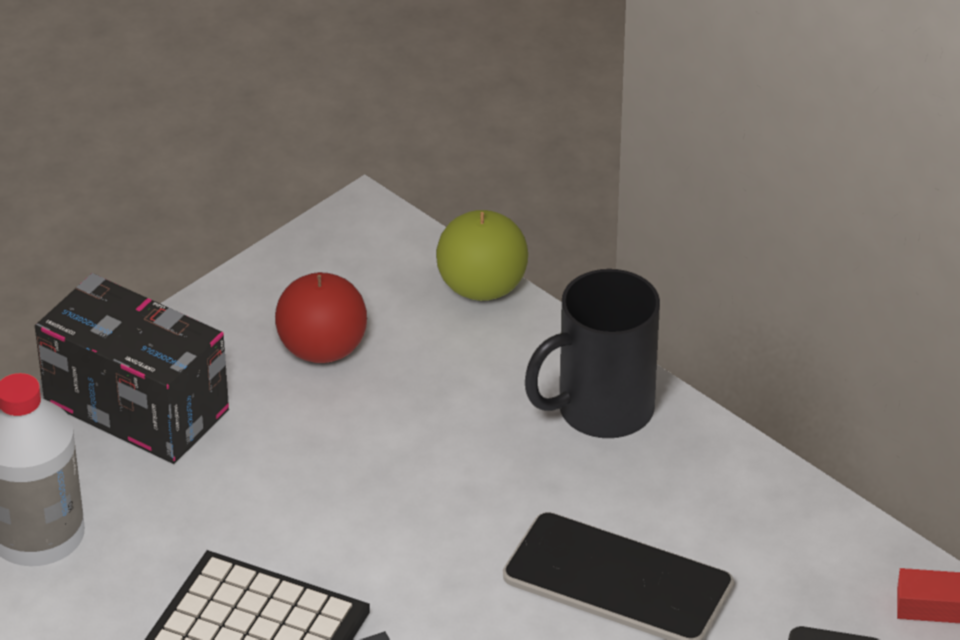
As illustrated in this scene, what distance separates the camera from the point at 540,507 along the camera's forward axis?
7.815 ft

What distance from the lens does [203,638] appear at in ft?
7.43

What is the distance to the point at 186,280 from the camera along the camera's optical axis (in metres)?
3.96

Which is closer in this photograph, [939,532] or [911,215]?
[911,215]

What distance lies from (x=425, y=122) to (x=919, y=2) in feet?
5.45

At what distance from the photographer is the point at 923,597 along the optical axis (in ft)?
7.49

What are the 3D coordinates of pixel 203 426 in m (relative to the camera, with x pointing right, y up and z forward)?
(-0.208, -0.080, 2.431)

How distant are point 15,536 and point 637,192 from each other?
0.86 meters

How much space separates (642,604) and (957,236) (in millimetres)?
547

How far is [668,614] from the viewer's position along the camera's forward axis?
7.521 feet

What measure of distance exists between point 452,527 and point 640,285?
0.757 feet

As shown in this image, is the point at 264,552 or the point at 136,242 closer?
the point at 264,552

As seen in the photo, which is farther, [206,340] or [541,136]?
[541,136]

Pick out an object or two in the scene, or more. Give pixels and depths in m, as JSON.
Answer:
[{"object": "bottle", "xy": [37, 477], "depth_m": 2.280}, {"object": "phone", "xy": [618, 578], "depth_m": 2.318}]

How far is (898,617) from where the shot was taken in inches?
90.47

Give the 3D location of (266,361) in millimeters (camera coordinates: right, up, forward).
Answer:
(-165, -32, 2498)

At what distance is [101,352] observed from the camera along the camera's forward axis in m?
2.39

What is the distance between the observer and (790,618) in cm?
230.1
